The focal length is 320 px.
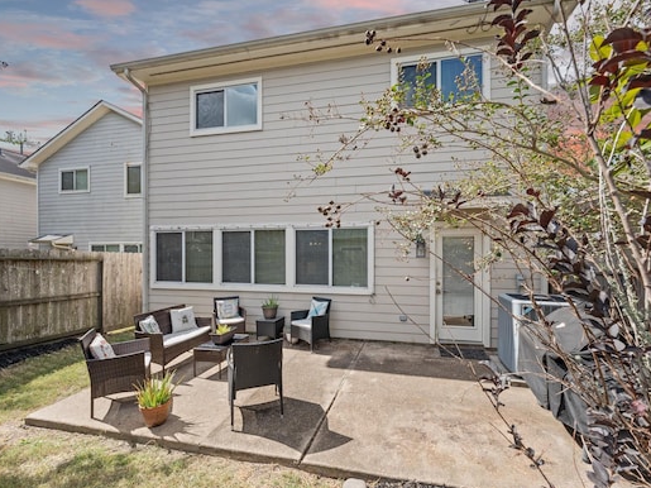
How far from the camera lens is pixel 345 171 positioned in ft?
21.8

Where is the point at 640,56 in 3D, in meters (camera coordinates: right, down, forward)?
(0.71, -0.43, 0.69)

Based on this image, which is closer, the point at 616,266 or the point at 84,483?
the point at 616,266

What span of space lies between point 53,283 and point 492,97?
30.9ft

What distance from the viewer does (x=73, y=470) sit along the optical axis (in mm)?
3079

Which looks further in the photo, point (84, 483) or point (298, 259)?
point (298, 259)

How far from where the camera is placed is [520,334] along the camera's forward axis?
396 centimetres

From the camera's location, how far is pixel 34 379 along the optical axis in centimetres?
526

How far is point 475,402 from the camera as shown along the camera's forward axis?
384 cm

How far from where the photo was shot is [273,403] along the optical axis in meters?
4.06

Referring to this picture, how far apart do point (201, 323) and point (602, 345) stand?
630cm

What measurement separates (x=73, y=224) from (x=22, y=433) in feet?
38.6

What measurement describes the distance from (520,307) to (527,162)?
2.56 meters

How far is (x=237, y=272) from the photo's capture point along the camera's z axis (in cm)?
756

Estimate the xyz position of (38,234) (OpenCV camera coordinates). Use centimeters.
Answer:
(-1131, -36, 1387)

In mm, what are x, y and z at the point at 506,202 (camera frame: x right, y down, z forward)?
(1627, -366, 2785)

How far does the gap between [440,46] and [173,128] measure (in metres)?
6.10

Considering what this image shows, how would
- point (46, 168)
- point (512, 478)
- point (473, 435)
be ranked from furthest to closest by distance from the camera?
point (46, 168), point (473, 435), point (512, 478)

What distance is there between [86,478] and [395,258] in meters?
5.13

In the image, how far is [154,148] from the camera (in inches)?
320

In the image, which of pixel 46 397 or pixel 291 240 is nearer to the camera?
pixel 46 397

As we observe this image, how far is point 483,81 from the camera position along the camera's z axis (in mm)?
5620

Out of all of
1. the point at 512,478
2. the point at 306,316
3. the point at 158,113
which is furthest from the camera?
the point at 158,113
